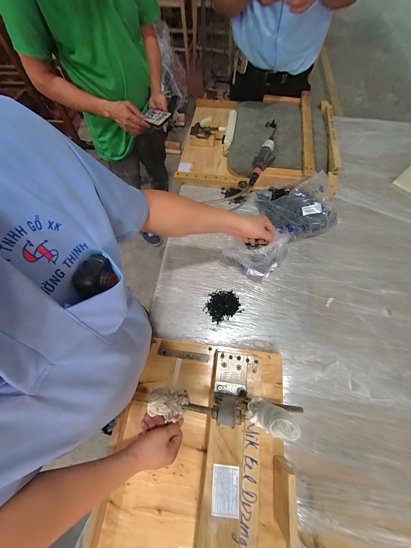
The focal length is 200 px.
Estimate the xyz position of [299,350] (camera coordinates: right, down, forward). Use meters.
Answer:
(0.259, 0.211, 0.550)

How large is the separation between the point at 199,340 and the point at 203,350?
3.8 cm

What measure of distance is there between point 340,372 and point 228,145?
86.8 cm

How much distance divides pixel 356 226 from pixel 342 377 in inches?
20.40

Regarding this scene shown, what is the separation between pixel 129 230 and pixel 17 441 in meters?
0.269

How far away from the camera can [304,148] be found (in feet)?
2.470

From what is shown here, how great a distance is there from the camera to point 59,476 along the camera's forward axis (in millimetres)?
308

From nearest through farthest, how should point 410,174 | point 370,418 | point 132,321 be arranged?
point 132,321, point 370,418, point 410,174

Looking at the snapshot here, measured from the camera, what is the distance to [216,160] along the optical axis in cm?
89.6

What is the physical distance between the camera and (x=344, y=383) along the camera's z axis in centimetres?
51.9

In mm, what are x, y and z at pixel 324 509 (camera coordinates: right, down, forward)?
(254, 501, 425)

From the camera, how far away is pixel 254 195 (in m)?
0.750

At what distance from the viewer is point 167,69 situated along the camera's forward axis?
6.266ft

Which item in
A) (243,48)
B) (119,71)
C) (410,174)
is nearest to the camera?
(119,71)

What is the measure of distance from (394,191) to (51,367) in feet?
3.812

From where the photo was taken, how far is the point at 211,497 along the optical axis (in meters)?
0.362

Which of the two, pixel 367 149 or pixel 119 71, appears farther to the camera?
pixel 367 149

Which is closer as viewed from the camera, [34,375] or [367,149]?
[34,375]

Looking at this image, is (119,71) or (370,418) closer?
(370,418)

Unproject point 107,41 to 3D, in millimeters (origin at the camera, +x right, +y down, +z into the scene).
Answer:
(-325, -771, 661)

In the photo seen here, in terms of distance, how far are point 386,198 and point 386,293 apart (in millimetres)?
411

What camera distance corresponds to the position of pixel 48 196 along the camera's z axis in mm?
192

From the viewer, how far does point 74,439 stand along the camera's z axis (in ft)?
0.884
